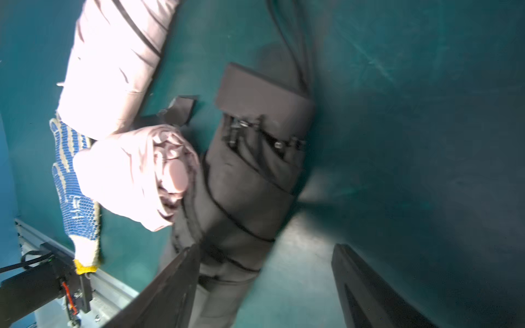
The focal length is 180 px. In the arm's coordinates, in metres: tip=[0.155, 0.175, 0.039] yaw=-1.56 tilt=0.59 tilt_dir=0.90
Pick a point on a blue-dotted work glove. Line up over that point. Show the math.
Blue-dotted work glove: at (81, 210)
Spot straight below the gripper: (276, 244)
Offset right in the image ≈ -0.317 m
Offset up in the image ≈ -0.042 m, ignoring height (the point only appears above the landing spot because of the viewpoint)
Image right, in the arm's axes = (cos(yaw), sin(yaw)) = (cos(-1.56), sin(-1.56)) = (0.011, -1.000)
Image up, in the arm's axes = (-sin(yaw), cos(yaw)) = (1.000, 0.011)
Move = offset right · image right + offset up · image up = -0.317 · (0.011, -1.000) + (-0.042) · (1.000, 0.011) = (-0.045, 0.317) m
Target = tip + move = (0.155, 0.175) + (-0.045, 0.317) = (0.110, 0.492) m
Distance to move = √((-0.045)² + 0.317²) = 0.320 m
Lined up already (within 0.02 m)? 0.320 ≥ 0.02, so no
